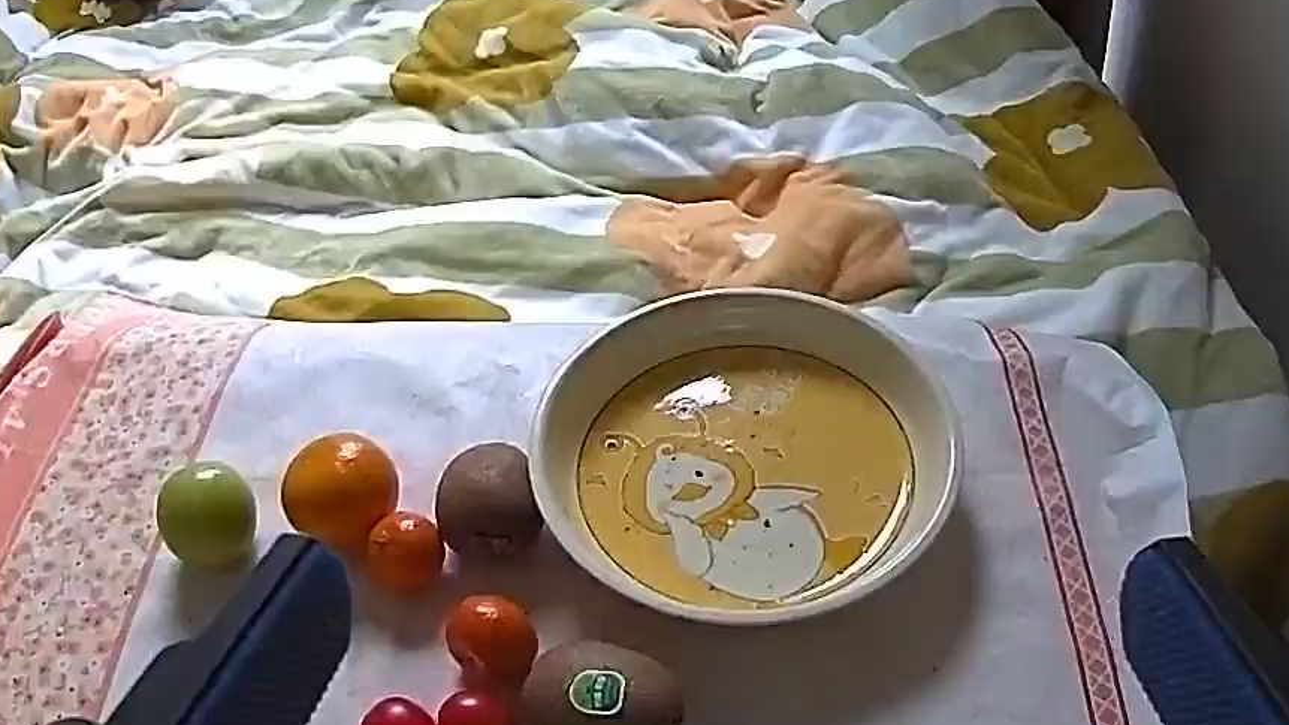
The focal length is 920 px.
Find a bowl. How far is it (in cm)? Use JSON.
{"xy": [709, 319], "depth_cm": 49.2}
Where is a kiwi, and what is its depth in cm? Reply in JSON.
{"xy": [609, 703], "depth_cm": 31.5}
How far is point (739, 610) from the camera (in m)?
0.35
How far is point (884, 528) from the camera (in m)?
0.41
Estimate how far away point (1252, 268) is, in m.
1.06
